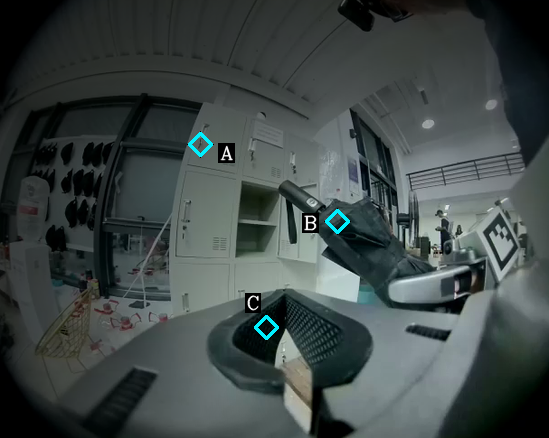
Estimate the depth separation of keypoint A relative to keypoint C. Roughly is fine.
55 cm.
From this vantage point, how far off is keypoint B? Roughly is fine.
That's 16 cm.
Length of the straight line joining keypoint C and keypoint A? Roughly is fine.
About 82 cm, straight-line.
